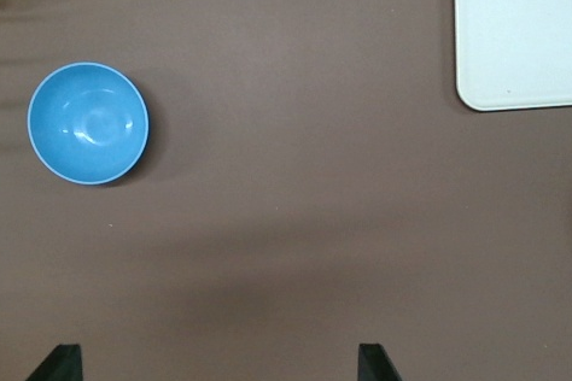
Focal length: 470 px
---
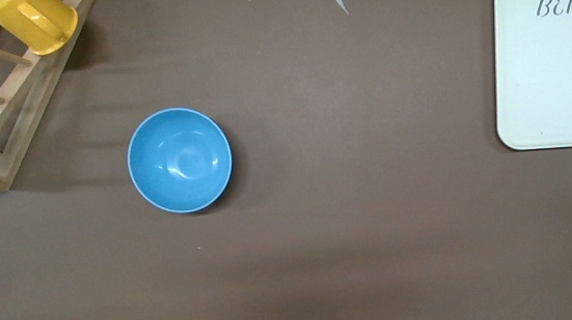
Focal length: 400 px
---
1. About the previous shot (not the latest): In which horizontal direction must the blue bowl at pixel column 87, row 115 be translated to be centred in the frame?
Right
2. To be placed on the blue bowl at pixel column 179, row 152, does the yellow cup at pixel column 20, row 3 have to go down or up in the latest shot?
Down
